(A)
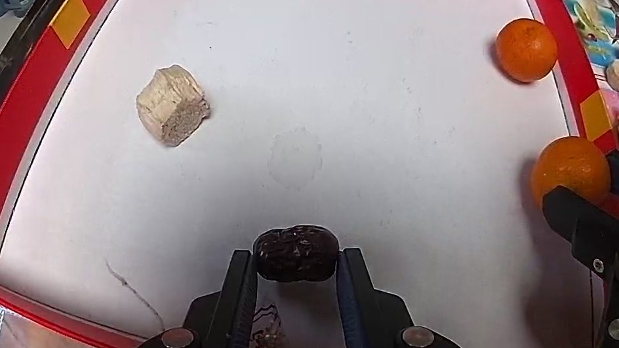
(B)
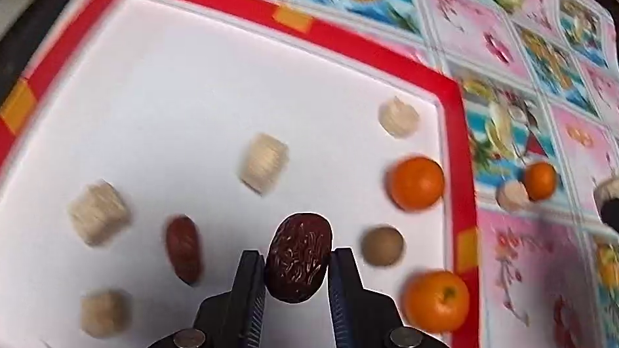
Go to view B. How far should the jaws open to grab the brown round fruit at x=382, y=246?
2.4 centimeters

